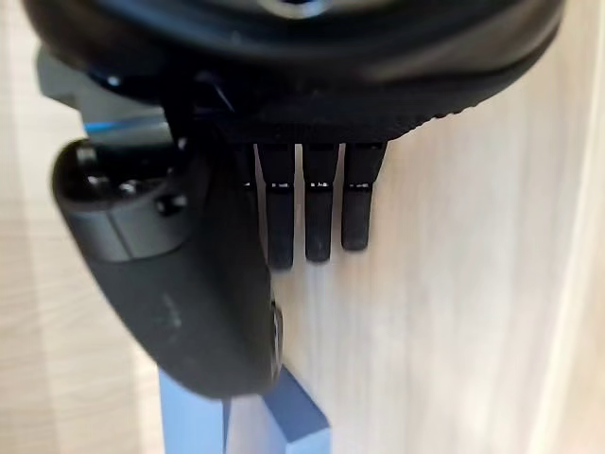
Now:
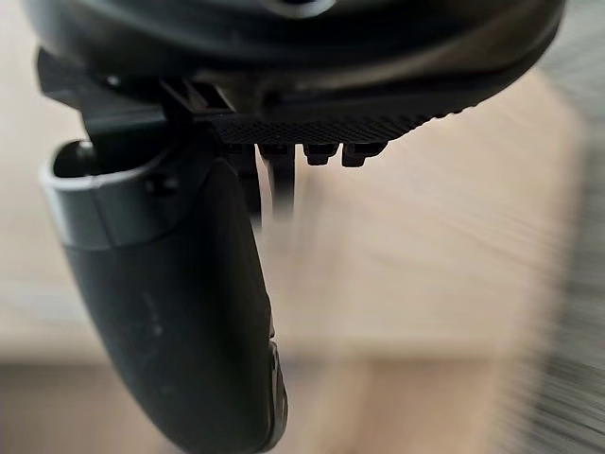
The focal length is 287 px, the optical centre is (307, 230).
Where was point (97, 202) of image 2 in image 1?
on the gripper
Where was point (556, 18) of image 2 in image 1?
on the gripper
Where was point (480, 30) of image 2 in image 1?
on the gripper
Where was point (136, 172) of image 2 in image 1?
on the gripper
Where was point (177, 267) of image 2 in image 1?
on the gripper
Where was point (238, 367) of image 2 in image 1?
on the gripper
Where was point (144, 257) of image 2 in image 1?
on the gripper
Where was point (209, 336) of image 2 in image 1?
on the gripper
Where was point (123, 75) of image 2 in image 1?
on the gripper
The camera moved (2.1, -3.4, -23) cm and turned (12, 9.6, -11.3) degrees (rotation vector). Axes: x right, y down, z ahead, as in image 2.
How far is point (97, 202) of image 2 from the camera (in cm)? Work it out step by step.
Match in image 1: it moves with the camera, so can't triangulate
Depth by eye ≈ 4.8 cm
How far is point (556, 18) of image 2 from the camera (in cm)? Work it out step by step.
Match in image 1: it moves with the camera, so can't triangulate
Depth by eye ≈ 5.0 cm
